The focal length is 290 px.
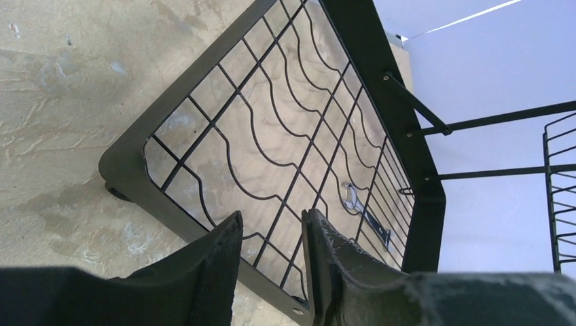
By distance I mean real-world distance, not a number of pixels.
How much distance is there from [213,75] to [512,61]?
58.1 cm

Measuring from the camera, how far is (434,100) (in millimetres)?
633

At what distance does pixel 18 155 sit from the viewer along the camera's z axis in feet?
0.456

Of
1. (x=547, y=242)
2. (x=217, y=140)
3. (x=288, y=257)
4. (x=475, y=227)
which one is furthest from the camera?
(x=475, y=227)

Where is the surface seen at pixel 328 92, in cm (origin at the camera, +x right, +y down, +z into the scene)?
(4.4, -8.9, 35.4)

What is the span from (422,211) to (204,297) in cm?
47.3

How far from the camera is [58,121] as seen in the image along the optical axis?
0.152 metres

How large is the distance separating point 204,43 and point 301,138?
0.131m

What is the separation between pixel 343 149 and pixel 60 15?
0.947 ft

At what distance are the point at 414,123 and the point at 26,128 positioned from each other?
0.399m

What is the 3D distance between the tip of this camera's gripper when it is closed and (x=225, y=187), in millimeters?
93

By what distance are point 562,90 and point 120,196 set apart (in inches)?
26.61

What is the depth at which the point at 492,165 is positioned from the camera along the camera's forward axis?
57.9 cm

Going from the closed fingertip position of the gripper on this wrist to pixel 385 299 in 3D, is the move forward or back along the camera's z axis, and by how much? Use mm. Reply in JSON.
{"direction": "back", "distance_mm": 103}

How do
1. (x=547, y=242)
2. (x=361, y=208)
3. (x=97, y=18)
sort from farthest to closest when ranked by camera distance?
(x=547, y=242), (x=361, y=208), (x=97, y=18)

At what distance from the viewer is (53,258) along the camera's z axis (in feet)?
0.478

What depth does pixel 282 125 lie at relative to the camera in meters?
0.286

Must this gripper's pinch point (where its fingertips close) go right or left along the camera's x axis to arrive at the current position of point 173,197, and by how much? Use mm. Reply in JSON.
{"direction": "left", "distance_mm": 72}

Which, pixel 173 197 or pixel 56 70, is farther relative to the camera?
pixel 173 197

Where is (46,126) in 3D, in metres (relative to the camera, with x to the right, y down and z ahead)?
(-0.126, -0.020, 0.148)

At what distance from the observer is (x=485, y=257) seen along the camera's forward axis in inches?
23.69

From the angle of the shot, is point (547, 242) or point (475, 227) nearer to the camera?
point (547, 242)

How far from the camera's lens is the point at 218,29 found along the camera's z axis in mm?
236

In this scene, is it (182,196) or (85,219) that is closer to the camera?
(85,219)

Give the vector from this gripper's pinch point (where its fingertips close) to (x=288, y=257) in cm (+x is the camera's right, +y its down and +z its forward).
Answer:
(0.4, 6.2, 13.0)

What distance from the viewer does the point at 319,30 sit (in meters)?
0.349

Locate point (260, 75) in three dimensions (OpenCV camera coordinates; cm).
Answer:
(-2.9, -8.3, 26.8)
